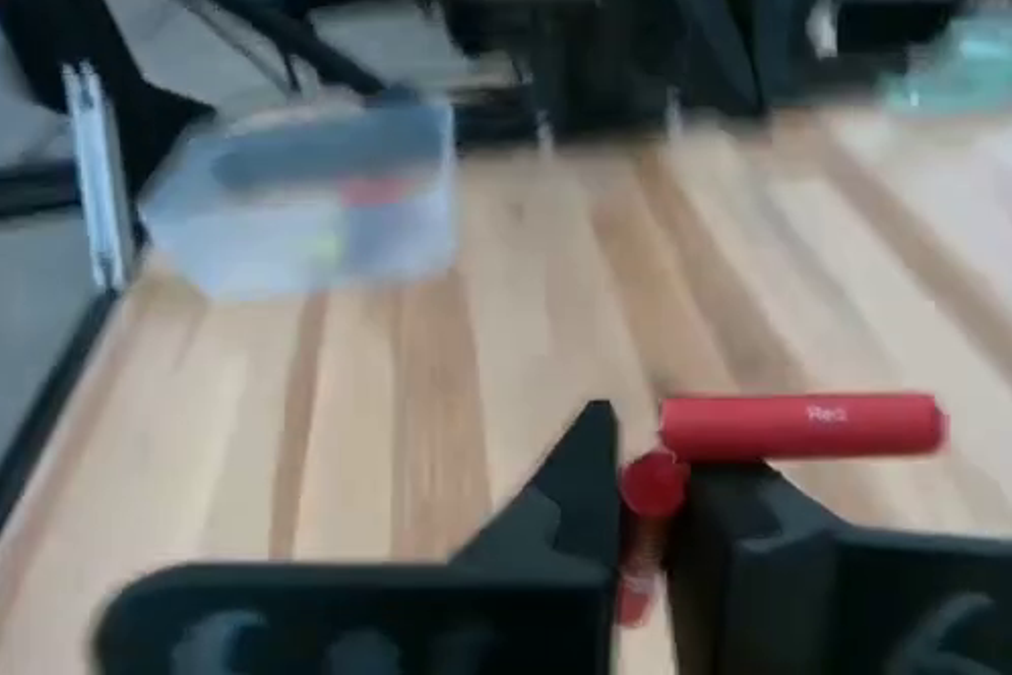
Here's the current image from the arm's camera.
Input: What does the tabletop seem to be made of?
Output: Wood
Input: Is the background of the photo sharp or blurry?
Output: Blurry
Input: What's the depth to the smooth cylindrical red crayon located at (803, 425)? I need it in cm.
Output: 7.6
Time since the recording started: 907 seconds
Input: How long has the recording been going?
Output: 907 seconds
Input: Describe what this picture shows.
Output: A dark gripper reaches over a striped wooden table with red cylindrical objects at its jaws, one of them labelled "Red", and a translucent bin stands blurred in the background.
Input: The length of the smooth cylindrical red crayon located at (803, 425) is what? I need it in cm.
Output: 3.4
